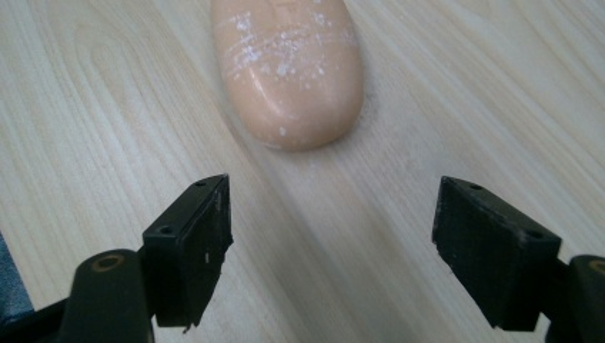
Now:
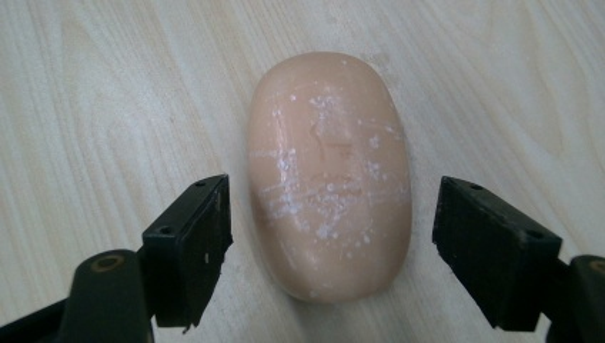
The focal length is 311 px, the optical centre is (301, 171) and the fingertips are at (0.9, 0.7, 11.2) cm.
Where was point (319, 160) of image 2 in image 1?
[271, 16]
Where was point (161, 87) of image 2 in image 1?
[135, 11]
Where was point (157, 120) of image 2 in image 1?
[134, 38]
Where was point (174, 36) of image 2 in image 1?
out of view
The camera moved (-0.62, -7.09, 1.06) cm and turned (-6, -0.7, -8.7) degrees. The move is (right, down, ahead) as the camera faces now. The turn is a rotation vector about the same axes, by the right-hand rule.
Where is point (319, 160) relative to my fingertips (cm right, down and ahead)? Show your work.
Match in image 1: (271, 16)
Lens distortion: small
Without the rotation = (271, 16) rotated by (6, 0.7, 8.7) degrees = (301, -30)
Disparity in y = -30 - 160 = -190 px
Pixels from centre = -30 - 171 = -201 px
Depth = (focal length * move down - pixels from centre * move ahead) / disparity = (311 * (-7.09) - (-201) * 1.06) / (-190) = (-2204.99 - (-213.06)) / (-190) = -1991.93 / (-190) = 10.5 cm
Right of the camera = (x - centre x) * depth / focal length = (319 - 301) * 10.5 / 311 = 0.6 cm
Down from the camera = (y - centre y) * depth / focal length = (160 - 171) * 10.5 / 311 = -0.4 cm
Offset = (right, down, depth) - fingertips = (0.6, -0.4, 10.5) - (0.9, 0.7, 11.2) = (-0.3, -1.1, -0.7) cm
Is that point where the fingertips would close? maybe
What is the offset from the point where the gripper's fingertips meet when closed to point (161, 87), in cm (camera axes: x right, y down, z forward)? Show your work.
Match in image 1: (135, 11)
Lens distortion: small
Without the rotation = (135, 11) rotated by (6, 0.7, 8.7) degrees = (159, -57)
Disparity in y = -57 - 87 = -144 px
Pixels from centre = -57 - 171 = -228 px
Depth = (focal length * move down - pixels from centre * move ahead) / disparity = (311 * (-7.09) - (-228) * 1.06) / (-144) = (-2204.99 - (-241.68)) / (-144) = -1963.31 / (-144) = 13.6 cm
Right of the camera = (x - centre x) * depth / focal length = (161 - 301) * 13.6 / 311 = -6.1 cm
Down from the camera = (y - centre y) * depth / focal length = (87 - 171) * 13.6 / 311 = -3.7 cm
Offset = (right, down, depth) - fingertips = (-6.1, -3.7, 13.6) - (0.9, 0.7, 11.2) = (-7.0, -4.4, 2.4) cm
Is that point where the fingertips would close? no
